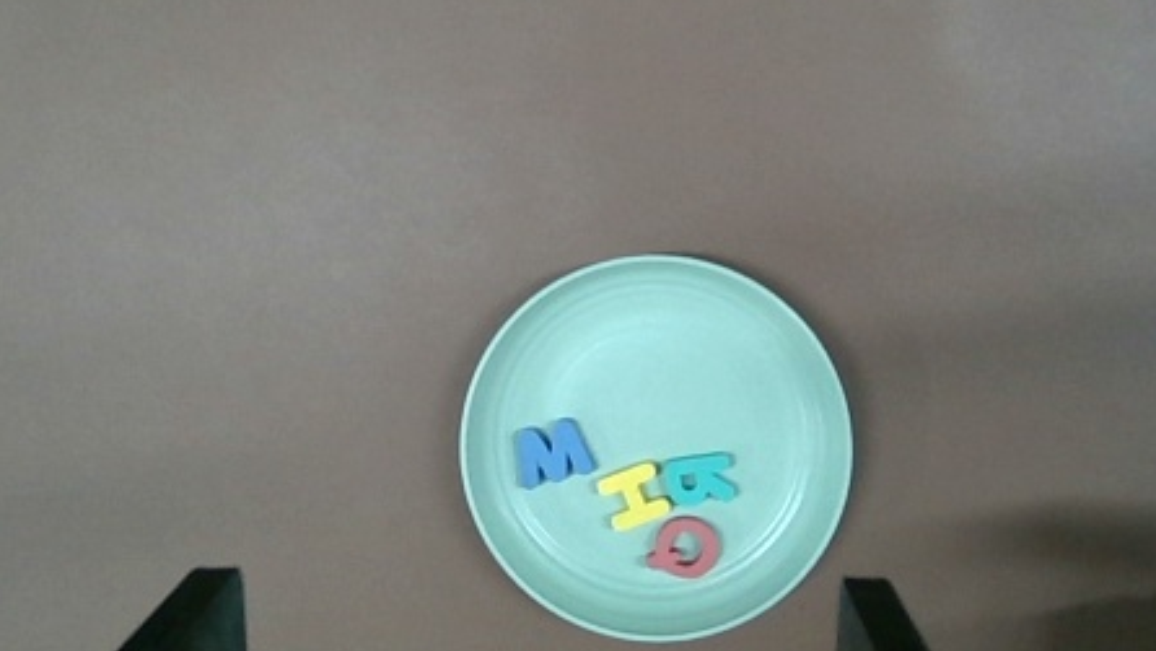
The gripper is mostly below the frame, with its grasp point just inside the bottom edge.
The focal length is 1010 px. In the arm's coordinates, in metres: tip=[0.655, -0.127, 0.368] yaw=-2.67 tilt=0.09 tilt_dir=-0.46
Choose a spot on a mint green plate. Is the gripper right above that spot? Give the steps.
Mint green plate: at (670, 354)
Where the gripper would land: (628, 356)
Gap right in the picture ≈ 0.022 m
Gap up in the picture ≈ 0.001 m
Picture right, in the arm's axes = (cos(yaw), sin(yaw)) = (cos(-2.67), sin(-2.67)) = (-0.891, -0.454)
Picture up, in the arm's axes = (-sin(yaw), cos(yaw)) = (0.454, -0.891)
Move = gap right * picture right + gap up * picture up = 0.022 * (-0.891, -0.454) + 0.001 * (0.454, -0.891) = (-0.019, -0.011) m
Goal = tip + move = (0.655, -0.127) + (-0.019, -0.011) = (0.636, -0.138) m
Length of the move = sqrt((-0.019)^2 + (-0.011)^2) = 0.022 m
Lined up (within 0.02 m)? 0.022 >= 0.02, so no
